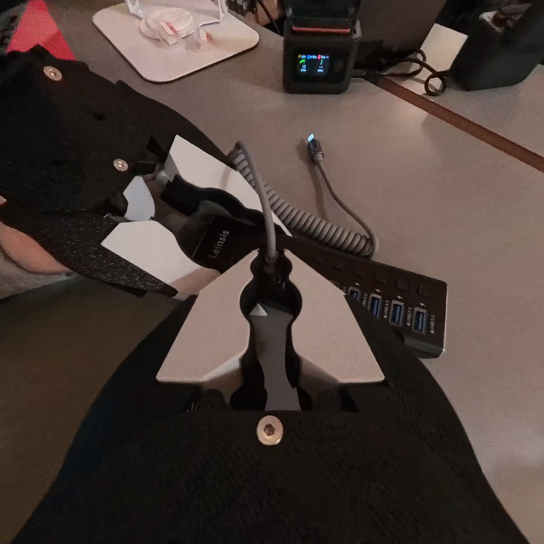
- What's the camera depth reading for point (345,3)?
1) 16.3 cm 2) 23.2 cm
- 2
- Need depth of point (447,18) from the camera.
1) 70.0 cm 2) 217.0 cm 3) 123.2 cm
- 3
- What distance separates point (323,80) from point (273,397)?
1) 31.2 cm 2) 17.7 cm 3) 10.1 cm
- 1
